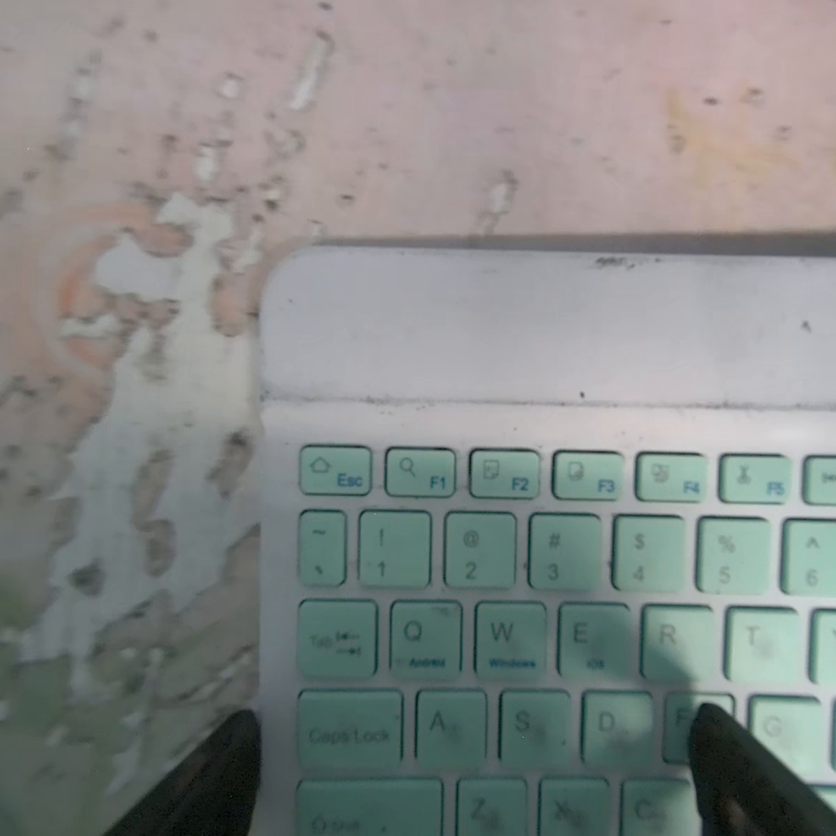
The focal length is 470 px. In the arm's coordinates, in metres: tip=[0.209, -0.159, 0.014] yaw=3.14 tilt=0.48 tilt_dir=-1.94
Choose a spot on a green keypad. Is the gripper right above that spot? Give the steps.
Green keypad: at (690, 332)
Going straight down, the gripper lands at: (481, 699)
Gap right in the image: about 0.041 m
Gap up in the image: about 0.068 m
Image right, in the arm's axes = (cos(yaw), sin(yaw)) = (cos(3.14), sin(3.14)) = (-1.000, 0.002)
Image up, in the arm's axes = (-sin(yaw), cos(yaw)) = (-0.002, -1.000)
Move = gap right * image right + gap up * image up = 0.041 * (-1.000, 0.002) + 0.068 * (-0.002, -1.000) = (-0.041, -0.068) m
Target = tip + move = (0.209, -0.159) + (-0.041, -0.068) = (0.168, -0.227) m
Distance to move = sqrt((-0.041)^2 + (-0.068)^2) = 0.079 m
Lined up (within 0.02 m)? 0.079 >= 0.02, so no
